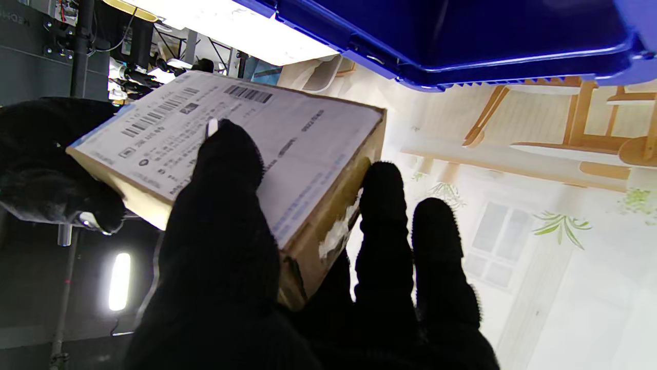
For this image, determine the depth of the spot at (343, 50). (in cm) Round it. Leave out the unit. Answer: 26
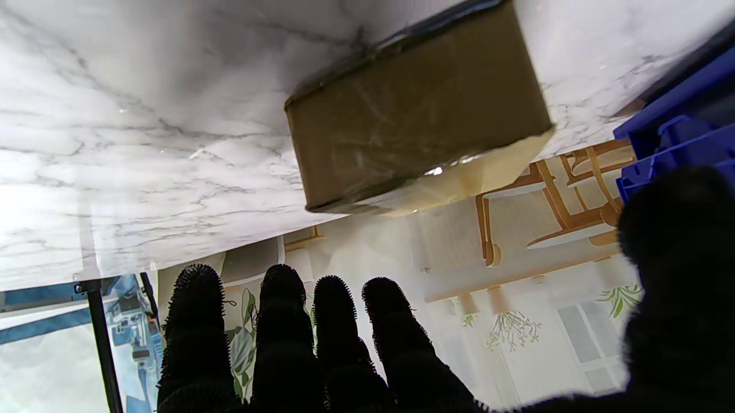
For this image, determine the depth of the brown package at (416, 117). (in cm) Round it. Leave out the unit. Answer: 10
